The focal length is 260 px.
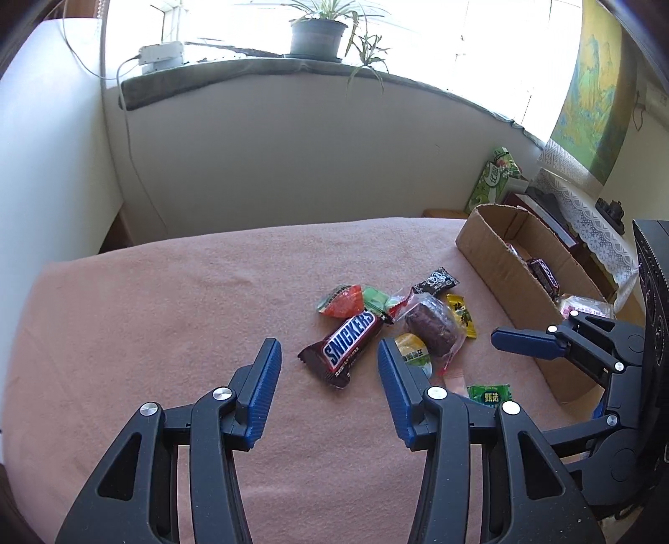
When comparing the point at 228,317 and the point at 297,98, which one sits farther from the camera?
the point at 297,98

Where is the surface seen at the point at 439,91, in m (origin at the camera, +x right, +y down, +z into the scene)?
(0.308, -0.523, 0.535)

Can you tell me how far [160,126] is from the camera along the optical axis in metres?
0.410

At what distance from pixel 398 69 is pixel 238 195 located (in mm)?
548

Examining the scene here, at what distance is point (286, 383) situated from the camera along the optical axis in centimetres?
17.3

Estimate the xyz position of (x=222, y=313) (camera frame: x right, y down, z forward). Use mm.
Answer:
(-90, 31, 203)

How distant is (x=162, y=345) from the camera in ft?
0.561

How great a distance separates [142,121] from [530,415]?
31.79 inches

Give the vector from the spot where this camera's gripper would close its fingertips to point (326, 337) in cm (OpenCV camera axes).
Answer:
(-0.2, 1.0, 5.8)

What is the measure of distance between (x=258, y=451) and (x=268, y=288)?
139mm

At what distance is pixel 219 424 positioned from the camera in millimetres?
61

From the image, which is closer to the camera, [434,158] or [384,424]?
[384,424]

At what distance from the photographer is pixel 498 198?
766 millimetres

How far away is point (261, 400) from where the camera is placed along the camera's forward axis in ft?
0.258

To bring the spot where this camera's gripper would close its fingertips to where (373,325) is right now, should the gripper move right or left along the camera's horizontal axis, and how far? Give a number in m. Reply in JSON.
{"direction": "right", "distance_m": 0.034}

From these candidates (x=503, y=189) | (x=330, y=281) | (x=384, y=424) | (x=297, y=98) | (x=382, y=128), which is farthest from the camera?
(x=503, y=189)

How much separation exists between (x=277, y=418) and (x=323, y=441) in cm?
3.5

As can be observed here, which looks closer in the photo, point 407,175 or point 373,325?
point 373,325

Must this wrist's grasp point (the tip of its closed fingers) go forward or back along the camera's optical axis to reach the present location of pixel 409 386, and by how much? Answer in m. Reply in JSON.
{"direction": "back", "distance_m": 0.050}

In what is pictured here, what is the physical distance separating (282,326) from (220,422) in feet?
0.466

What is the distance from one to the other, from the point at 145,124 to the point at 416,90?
67.8cm

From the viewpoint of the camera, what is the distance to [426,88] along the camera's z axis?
0.524m

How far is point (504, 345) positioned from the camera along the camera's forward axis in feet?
0.494

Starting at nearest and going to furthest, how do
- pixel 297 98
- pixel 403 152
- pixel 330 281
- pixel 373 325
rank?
pixel 373 325
pixel 330 281
pixel 297 98
pixel 403 152

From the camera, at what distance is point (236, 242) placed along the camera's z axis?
261mm

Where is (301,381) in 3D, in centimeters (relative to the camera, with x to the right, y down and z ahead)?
(-2.1, 7.5, 17.6)

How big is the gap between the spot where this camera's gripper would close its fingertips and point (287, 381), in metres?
0.067
